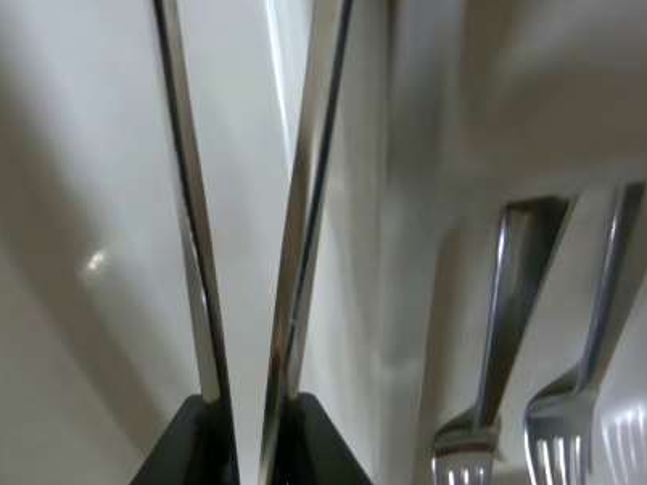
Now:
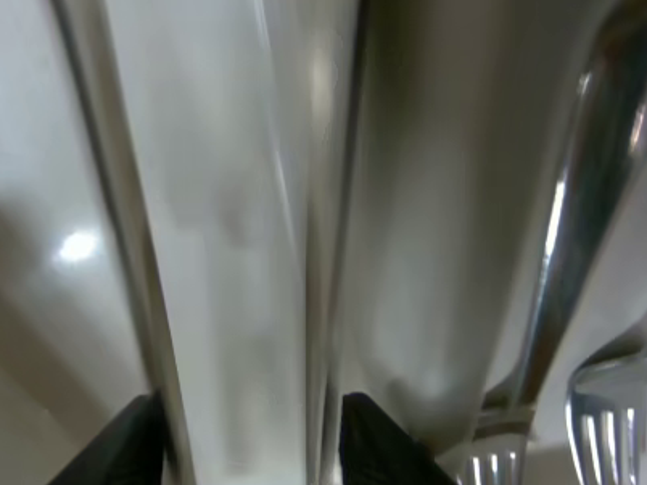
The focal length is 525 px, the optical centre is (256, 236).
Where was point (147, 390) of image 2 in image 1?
[199, 392]
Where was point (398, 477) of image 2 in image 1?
on the gripper
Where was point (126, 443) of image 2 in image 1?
on the gripper
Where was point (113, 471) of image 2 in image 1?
on the gripper
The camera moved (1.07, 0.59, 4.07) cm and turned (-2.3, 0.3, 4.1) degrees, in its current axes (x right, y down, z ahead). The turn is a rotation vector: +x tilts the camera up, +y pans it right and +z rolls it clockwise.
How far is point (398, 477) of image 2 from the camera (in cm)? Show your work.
Same point in image 1: it moves with the camera, so can't triangulate
Estimated depth ≈ 6.4 cm
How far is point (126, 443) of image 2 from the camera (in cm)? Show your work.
Same point in image 1: it moves with the camera, so can't triangulate
Estimated depth ≈ 7.3 cm
